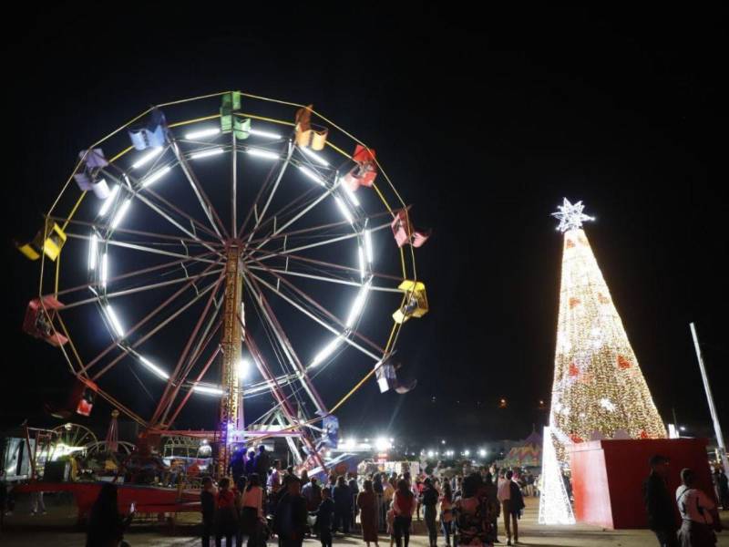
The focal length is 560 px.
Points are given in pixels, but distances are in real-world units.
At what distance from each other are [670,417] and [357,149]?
4299cm

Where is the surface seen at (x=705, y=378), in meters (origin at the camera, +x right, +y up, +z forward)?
(11.45, -3.53, 18.92)

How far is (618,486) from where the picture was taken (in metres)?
14.3

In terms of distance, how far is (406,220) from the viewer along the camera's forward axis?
63.6 feet

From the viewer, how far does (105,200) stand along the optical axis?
735 inches

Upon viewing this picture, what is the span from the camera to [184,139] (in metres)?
18.8

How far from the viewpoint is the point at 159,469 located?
1567 centimetres

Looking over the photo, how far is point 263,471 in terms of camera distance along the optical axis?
14188mm

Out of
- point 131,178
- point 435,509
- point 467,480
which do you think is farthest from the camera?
point 131,178

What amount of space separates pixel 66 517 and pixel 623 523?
17022mm

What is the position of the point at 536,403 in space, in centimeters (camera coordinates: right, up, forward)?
(2297, -1736, 7544)

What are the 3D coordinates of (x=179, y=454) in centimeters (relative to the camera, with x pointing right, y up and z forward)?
(-1156, -1127, 3516)

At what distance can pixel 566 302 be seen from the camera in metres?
20.5

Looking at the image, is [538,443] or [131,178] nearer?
[131,178]

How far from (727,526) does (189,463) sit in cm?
1489

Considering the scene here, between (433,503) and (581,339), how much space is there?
10428 millimetres

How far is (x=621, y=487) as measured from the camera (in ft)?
46.8

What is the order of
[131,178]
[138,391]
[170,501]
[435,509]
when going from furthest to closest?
[138,391], [131,178], [170,501], [435,509]

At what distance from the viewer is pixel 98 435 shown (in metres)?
42.7

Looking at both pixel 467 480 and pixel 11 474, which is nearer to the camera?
pixel 467 480

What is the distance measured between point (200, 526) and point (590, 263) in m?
15.4

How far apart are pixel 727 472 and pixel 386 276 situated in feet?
41.7

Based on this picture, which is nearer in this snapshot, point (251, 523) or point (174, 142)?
point (251, 523)
